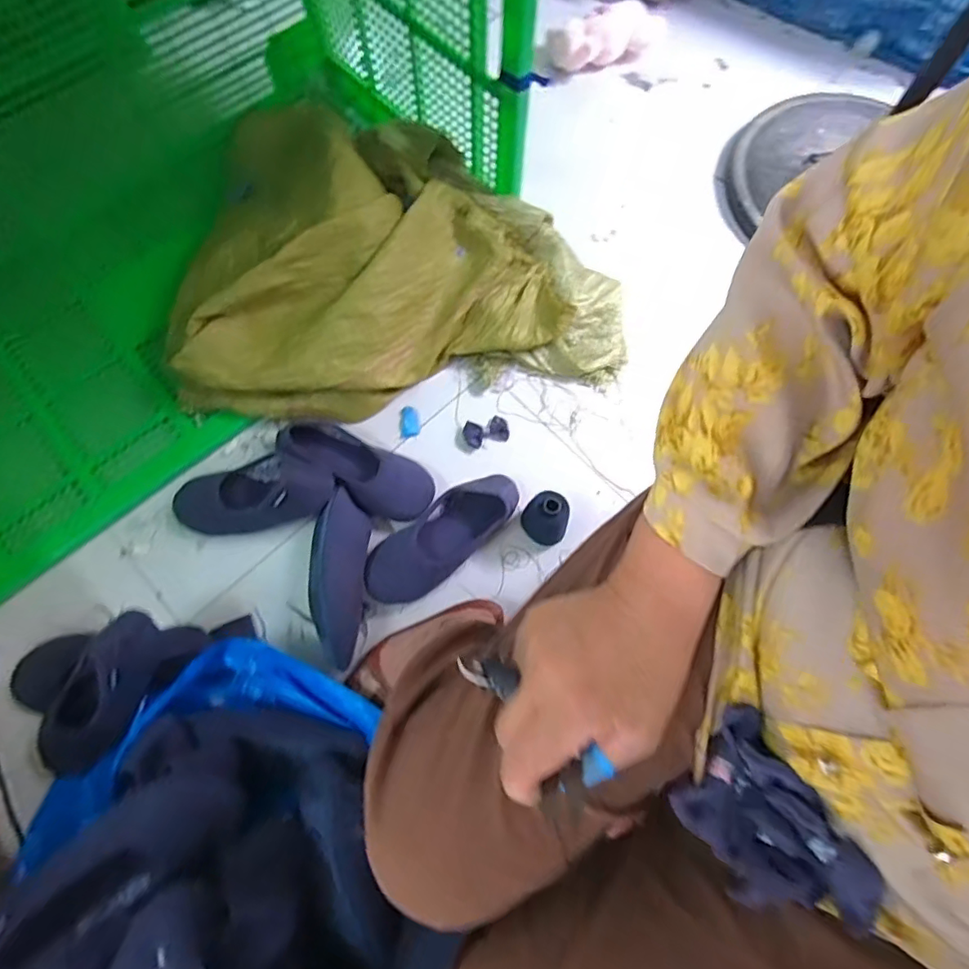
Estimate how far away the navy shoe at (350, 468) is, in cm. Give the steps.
Edge pixels: (279, 435), (431, 504)
Actual span parallel to the image plane ~ 24.9 cm
Apparent span = sqrt((431 - 279)**2 + (504 - 435)**2) = 167 px
Focal length ~ 550 px
Distance = focal length * actual span / apparent span = 550 * 24.9 / 167 = 82.0 cm
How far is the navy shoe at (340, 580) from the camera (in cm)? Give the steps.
Edge pixels: (346, 490), (329, 666)
Actual span parallel to the image plane ~ 25.3 cm
Apparent span = sqrt((346 - 329)**2 + (666 - 490)**2) = 177 px
Distance = focal length * actual span / apparent span = 550 * 25.3 / 177 = 78.6 cm
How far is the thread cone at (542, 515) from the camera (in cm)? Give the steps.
Edge pixels: (546, 490), (546, 547)
Actual span parallel to the image plane ~ 8.2 cm
Apparent span = 547 - 490 = 57 px
Distance = focal length * actual span / apparent span = 550 * 8.2 / 57 = 79.1 cm
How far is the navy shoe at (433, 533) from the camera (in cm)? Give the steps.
Edge pixels: (367, 596), (513, 482)
Actual span parallel to the image plane ~ 26.2 cm
Apparent span = sqrt((513 - 367)**2 + (596 - 482)**2) = 185 px
Distance = focal length * actual span / apparent span = 550 * 26.2 / 185 = 77.9 cm
